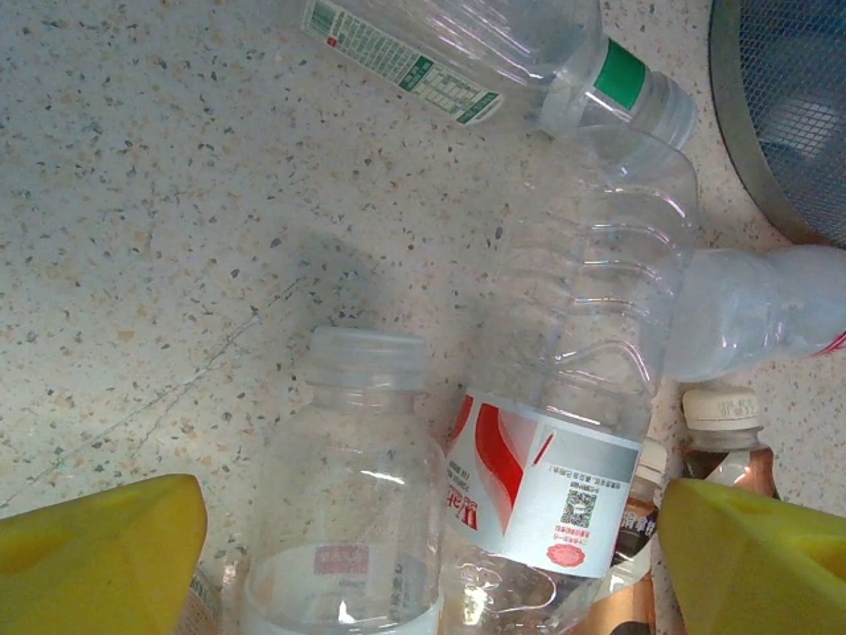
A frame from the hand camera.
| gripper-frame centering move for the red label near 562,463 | 4.4 cm to the right / 4.7 cm down |
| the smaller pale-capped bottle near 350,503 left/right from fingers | 2.4 cm to the left |
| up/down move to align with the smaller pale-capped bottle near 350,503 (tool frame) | 4.9 cm down |
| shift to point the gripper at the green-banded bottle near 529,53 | 3.2 cm to the right / 7.3 cm up |
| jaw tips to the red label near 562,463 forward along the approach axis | 6.2 cm |
